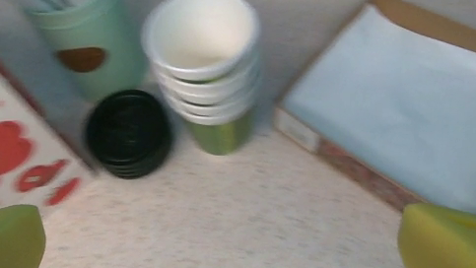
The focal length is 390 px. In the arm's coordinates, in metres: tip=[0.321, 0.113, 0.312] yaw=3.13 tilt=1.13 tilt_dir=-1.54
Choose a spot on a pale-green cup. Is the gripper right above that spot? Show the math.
Pale-green cup: at (91, 36)
Spot straight below the gripper: below the image
Gap right in the image: about -0.150 m
Gap up in the image: about 0.259 m
Image right, in the arm's axes = (cos(yaw), sin(yaw)) = (cos(3.13), sin(3.13)) = (-1.000, 0.012)
Image up, in the arm's axes = (-sin(yaw), cos(yaw)) = (-0.012, -1.000)
Move = gap right * image right + gap up * image up = -0.150 * (-1.000, 0.012) + 0.259 * (-0.012, -1.000) = (0.147, -0.261) m
Goal = tip + move = (0.321, 0.113) + (0.147, -0.261) = (0.468, -0.148) m
Distance to move = sqrt(0.147^2 + (-0.261)^2) = 0.300 m
Lined up (within 0.02 m)? 0.300 >= 0.02, so no
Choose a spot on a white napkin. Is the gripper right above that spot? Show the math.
White napkin: at (428, 110)
Spot straight below the gripper: below the image
Gap right in the image: about 0.201 m
Gap up in the image: about 0.199 m
Image right, in the arm's axes = (cos(yaw), sin(yaw)) = (cos(3.13), sin(3.13)) = (-1.000, 0.012)
Image up, in the arm's axes = (-sin(yaw), cos(yaw)) = (-0.012, -1.000)
Move = gap right * image right + gap up * image up = 0.201 * (-1.000, 0.012) + 0.199 * (-0.012, -1.000) = (-0.203, -0.197) m
Goal = tip + move = (0.321, 0.113) + (-0.203, -0.197) = (0.118, -0.084) m
Distance to move = sqrt((-0.203)^2 + (-0.197)^2) = 0.283 m
Lined up (within 0.02 m)? 0.283 >= 0.02, so no
